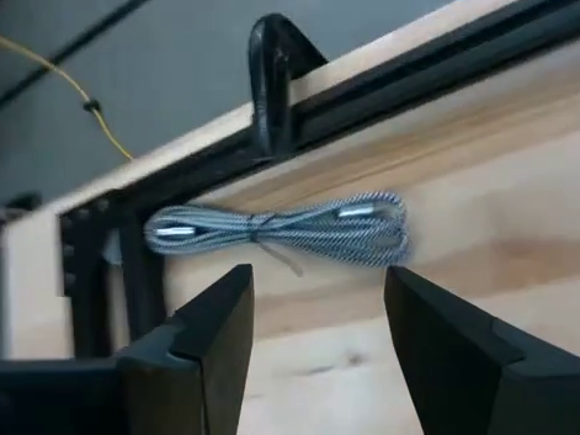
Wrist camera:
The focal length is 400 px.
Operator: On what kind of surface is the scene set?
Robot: The scene is set on a light-coloured wooden surface.
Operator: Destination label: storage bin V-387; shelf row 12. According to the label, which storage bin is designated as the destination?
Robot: The designated storage bin is V-387.
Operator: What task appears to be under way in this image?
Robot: The gripper appears to be positioned to pick up the bundle of cord.
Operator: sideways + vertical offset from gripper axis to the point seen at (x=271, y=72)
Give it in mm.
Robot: left by 20 millimeters, then up by 55 millimeters
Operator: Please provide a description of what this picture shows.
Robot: The picture shows a tied bundle of grey patterned cord lying on a pale wooden surface between two black gripper fingers, with black frame-like parts and a thin yellow cable nearby.
